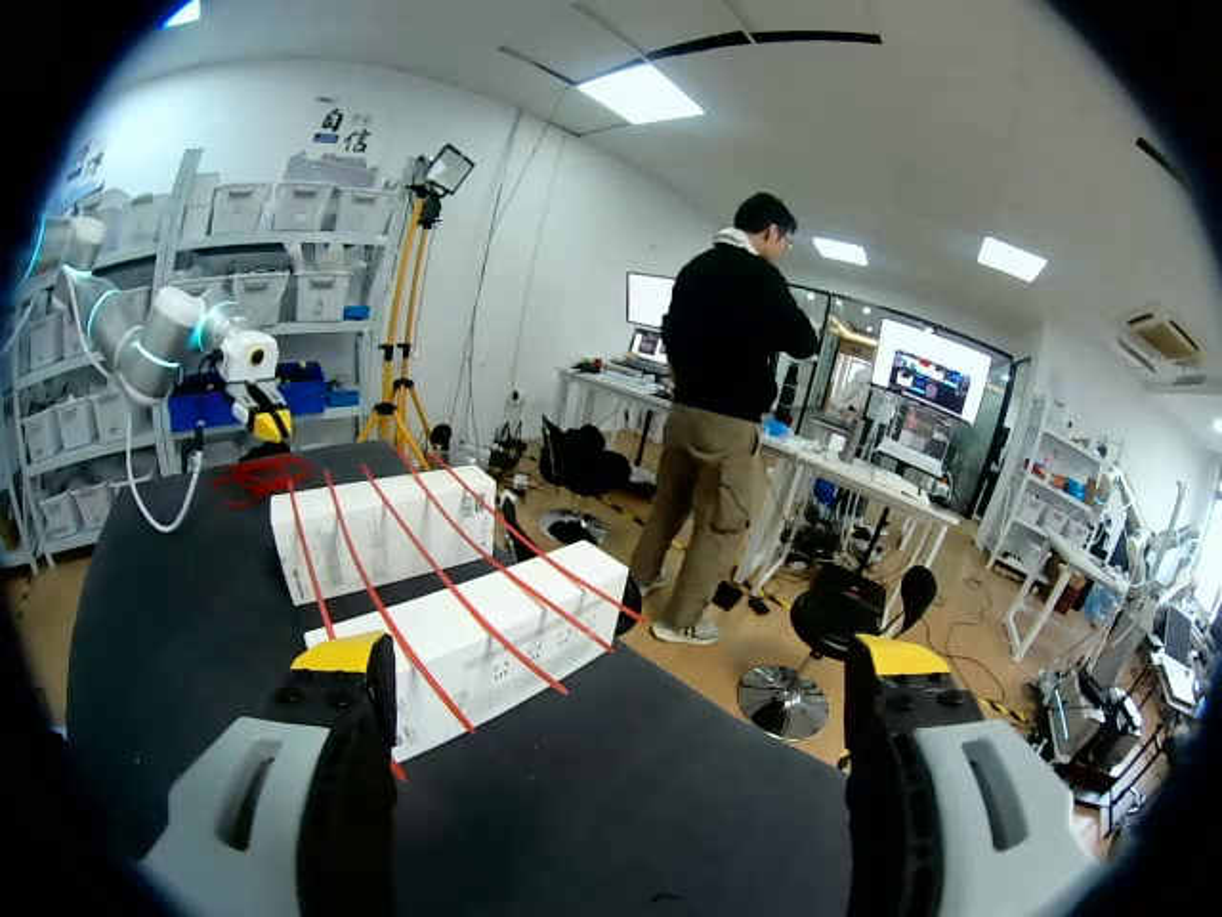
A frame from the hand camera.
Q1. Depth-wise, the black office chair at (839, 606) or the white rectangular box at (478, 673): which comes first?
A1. The white rectangular box

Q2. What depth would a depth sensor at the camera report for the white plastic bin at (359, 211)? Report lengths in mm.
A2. 1319 millimetres

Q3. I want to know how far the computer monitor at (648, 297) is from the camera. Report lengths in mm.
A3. 2480 millimetres

